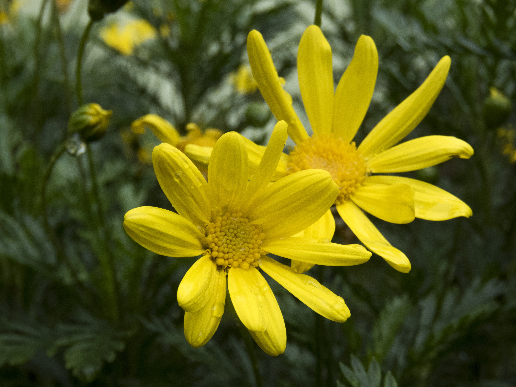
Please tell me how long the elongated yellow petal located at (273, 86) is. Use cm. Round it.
2

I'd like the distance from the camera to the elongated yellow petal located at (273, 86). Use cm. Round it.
12

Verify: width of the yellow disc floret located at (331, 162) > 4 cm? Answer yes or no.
no

